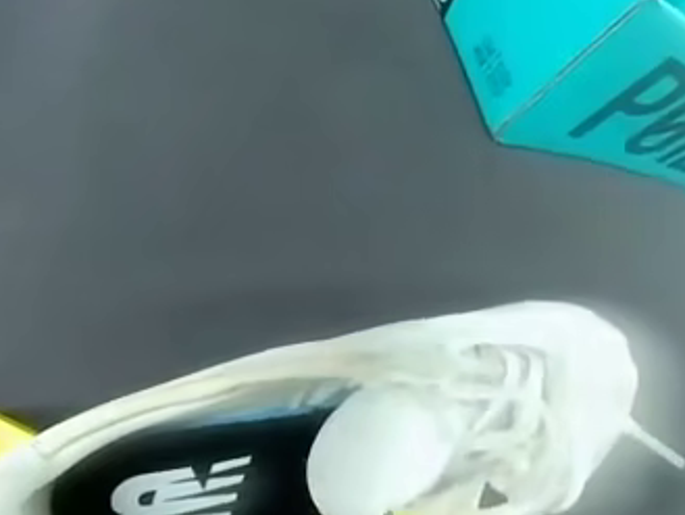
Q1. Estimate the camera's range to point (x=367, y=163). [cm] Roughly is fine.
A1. around 25cm

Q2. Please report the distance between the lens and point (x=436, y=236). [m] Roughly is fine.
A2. around 0.25m

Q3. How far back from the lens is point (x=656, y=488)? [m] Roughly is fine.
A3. around 0.24m

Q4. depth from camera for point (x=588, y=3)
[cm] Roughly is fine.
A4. around 18cm

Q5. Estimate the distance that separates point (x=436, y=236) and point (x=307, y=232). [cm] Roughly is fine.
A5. around 7cm

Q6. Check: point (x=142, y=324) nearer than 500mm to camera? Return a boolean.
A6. true

